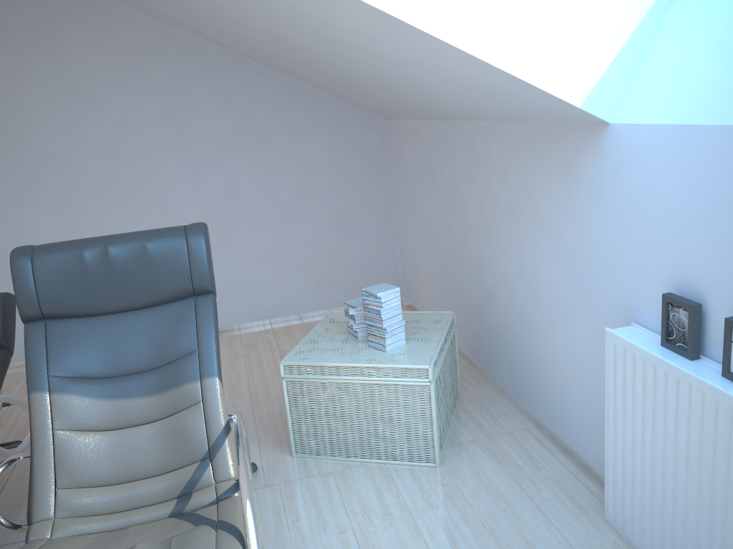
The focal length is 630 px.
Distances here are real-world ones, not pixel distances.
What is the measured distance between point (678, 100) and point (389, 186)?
10.6 ft

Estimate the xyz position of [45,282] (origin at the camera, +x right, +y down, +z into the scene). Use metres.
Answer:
(-1.21, 0.03, 2.39)

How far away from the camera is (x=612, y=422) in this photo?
7.63ft

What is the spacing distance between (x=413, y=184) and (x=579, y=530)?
278 centimetres

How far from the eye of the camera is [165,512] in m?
2.17

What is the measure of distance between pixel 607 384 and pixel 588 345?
0.34 meters

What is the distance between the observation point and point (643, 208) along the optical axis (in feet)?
7.09

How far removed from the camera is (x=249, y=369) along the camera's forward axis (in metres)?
4.27

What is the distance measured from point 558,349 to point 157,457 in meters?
1.76

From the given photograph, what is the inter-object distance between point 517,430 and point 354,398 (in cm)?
86

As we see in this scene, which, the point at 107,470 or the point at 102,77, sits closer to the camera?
the point at 107,470

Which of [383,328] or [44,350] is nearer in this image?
[44,350]

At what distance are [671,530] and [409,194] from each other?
122 inches

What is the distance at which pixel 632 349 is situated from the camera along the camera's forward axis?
2.13 metres

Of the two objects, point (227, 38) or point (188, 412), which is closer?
point (188, 412)

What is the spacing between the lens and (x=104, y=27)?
436 centimetres

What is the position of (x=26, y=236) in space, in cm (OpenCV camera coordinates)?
(-244, -27, 455)

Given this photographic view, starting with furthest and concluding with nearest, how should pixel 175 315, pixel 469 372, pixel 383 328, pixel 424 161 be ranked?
pixel 424 161 → pixel 469 372 → pixel 383 328 → pixel 175 315

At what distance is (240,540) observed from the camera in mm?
1738

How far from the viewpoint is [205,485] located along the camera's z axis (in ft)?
7.32

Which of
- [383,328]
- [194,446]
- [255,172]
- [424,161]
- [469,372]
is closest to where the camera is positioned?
[194,446]

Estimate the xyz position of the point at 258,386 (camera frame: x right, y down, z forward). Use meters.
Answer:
(-0.68, 0.71, 4.00)

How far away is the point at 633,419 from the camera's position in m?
2.19
